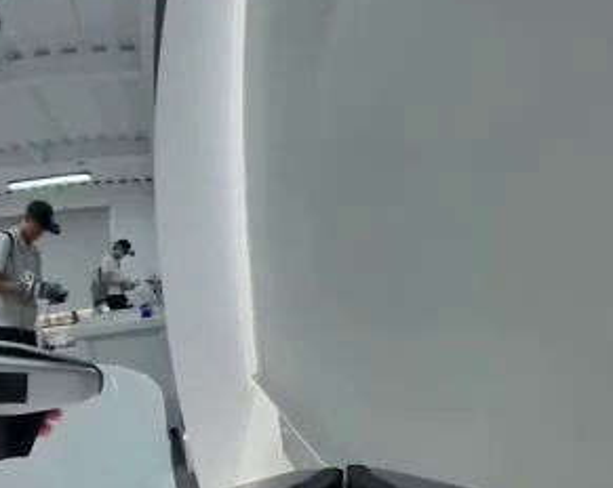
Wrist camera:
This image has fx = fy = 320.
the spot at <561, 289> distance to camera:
13.4 centimetres
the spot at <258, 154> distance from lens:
60.7 centimetres
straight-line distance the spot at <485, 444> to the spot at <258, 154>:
57.4 centimetres
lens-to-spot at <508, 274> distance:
16.4 centimetres
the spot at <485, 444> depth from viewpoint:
16.9 centimetres
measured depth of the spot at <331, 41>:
34.4 centimetres
